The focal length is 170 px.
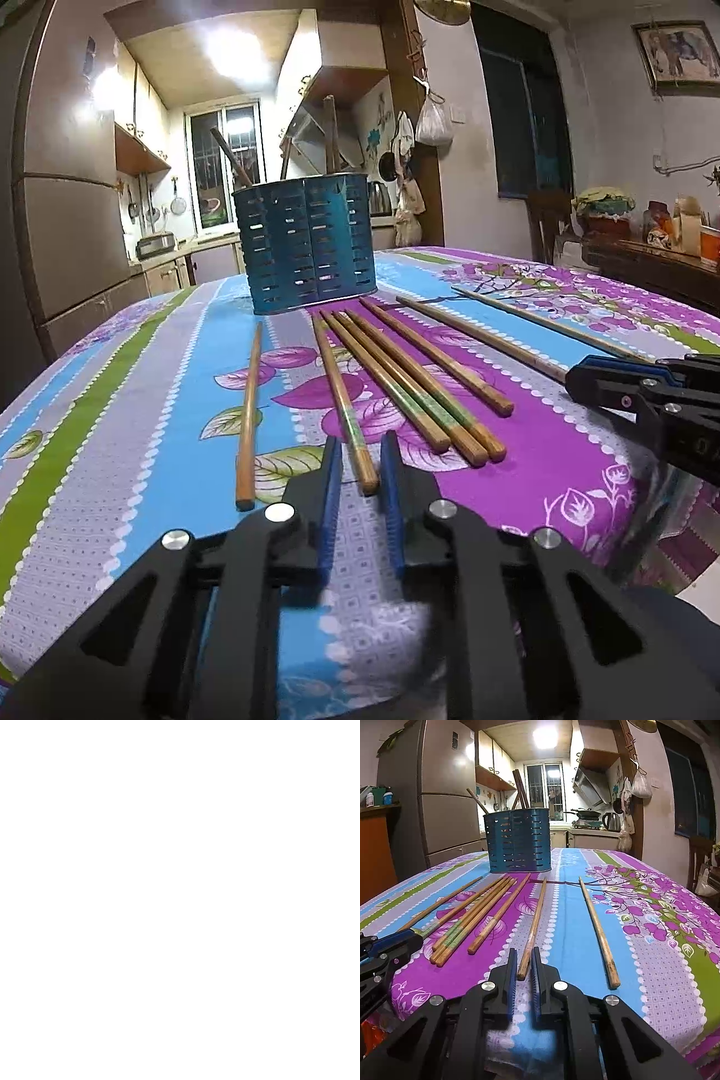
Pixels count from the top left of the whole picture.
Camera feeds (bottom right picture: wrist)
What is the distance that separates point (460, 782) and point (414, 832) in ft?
1.586

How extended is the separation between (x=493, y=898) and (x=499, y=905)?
2.4 cm

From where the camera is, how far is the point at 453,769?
74.8cm

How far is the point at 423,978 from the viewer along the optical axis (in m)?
0.102

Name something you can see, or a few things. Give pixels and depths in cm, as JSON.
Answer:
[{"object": "plain chopstick", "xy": [533, 928], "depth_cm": 16.9}]

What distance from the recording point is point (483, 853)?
2.407ft

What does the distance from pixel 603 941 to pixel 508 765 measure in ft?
10.818

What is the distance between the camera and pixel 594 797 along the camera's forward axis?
2.034m

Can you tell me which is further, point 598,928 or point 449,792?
point 449,792

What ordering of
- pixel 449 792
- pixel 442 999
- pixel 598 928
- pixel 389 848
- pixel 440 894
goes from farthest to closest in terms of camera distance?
pixel 449 792
pixel 389 848
pixel 440 894
pixel 598 928
pixel 442 999

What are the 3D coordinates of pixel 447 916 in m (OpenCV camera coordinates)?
(-0.116, 0.020, 0.193)

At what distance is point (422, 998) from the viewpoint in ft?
0.276

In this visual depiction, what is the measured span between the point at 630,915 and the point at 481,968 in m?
0.174

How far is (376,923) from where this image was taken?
7.05 inches

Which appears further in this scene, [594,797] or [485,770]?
[594,797]

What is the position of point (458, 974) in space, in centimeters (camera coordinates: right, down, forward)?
(-6.2, 5.8, 11.2)

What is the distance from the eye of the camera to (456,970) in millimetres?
116

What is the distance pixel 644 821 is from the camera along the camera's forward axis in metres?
1.081
